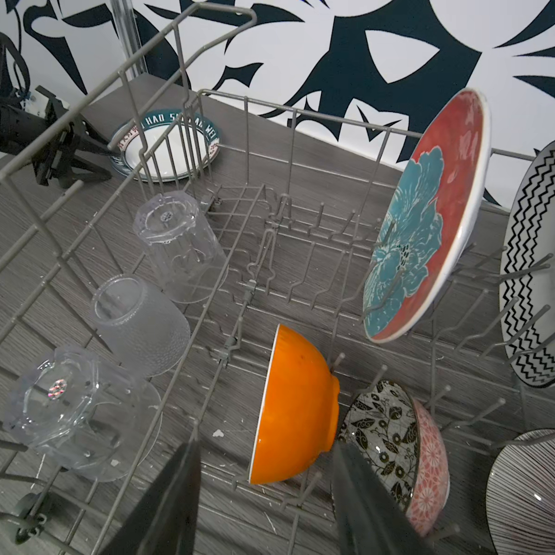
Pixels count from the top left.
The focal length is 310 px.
In standard image coordinates, is the x value of the floral bowl at [388, 431] greater than half the image width?
Answer: yes
Which side of the image centre has room free of the floral bowl at [388, 431], right or left?
Answer: left
